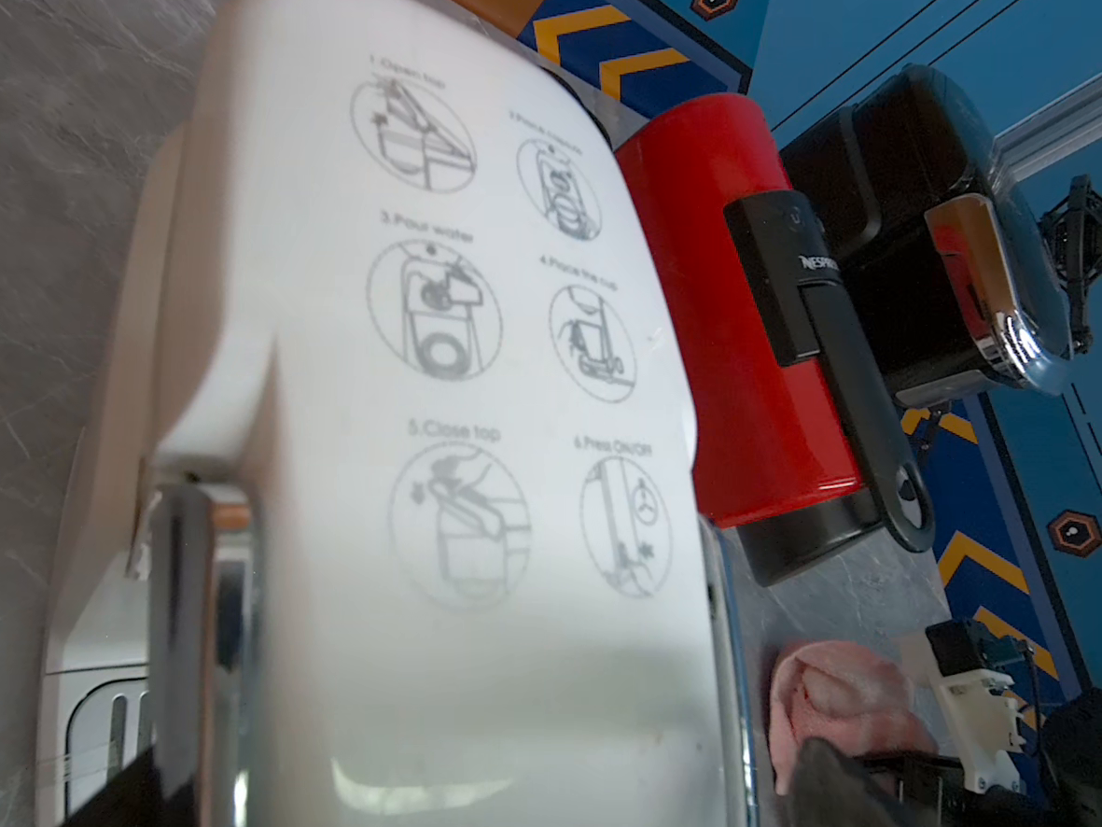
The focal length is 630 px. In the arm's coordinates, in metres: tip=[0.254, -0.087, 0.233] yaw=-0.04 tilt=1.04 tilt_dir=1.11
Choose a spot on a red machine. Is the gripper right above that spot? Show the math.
Red machine: at (803, 461)
Spot straight below the gripper: (495, 773)
Gap right in the picture ~ 0.178 m
Gap up in the picture ~ 0.098 m
Picture right, in the arm's axes = (cos(yaw), sin(yaw)) = (cos(-0.04), sin(-0.04)) = (0.999, -0.040)
Picture up, in the arm's axes = (-sin(yaw), cos(yaw)) = (0.040, 0.999)
Move = gap right * picture right + gap up * picture up = 0.178 * (0.999, -0.040) + 0.098 * (0.040, 0.999) = (0.182, 0.091) m
Goal = tip + move = (0.254, -0.087) + (0.182, 0.091) = (0.436, 0.004) m
Distance to move = sqrt(0.182**2 + 0.091**2) = 0.203 m
Lined up (within 0.02 m)? 0.203 >= 0.02, so no
